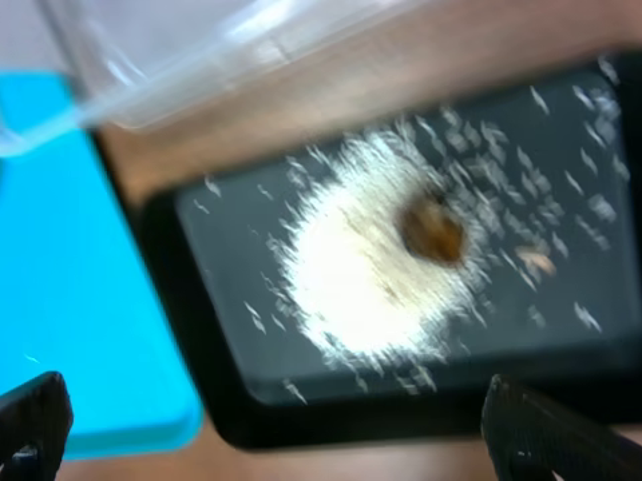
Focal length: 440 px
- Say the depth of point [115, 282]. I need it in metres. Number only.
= 0.309
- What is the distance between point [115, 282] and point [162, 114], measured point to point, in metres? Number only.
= 0.131
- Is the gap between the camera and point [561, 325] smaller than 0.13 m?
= no
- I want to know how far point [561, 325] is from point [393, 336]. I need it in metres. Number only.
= 0.094
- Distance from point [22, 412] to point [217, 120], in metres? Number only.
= 0.216
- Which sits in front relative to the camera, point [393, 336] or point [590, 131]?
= point [590, 131]
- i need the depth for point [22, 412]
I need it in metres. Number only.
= 0.073
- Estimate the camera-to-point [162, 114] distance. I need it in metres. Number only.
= 0.263
